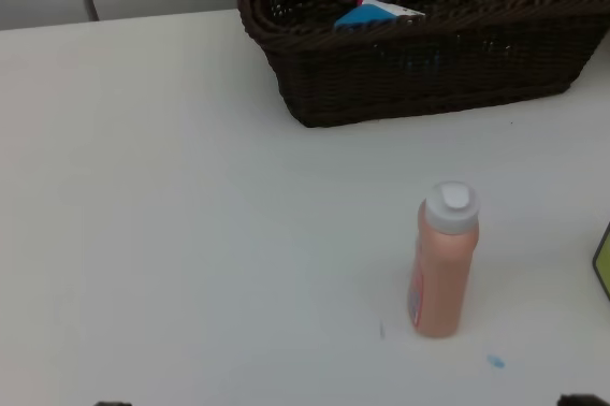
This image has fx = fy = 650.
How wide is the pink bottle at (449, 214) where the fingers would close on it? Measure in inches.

1.2

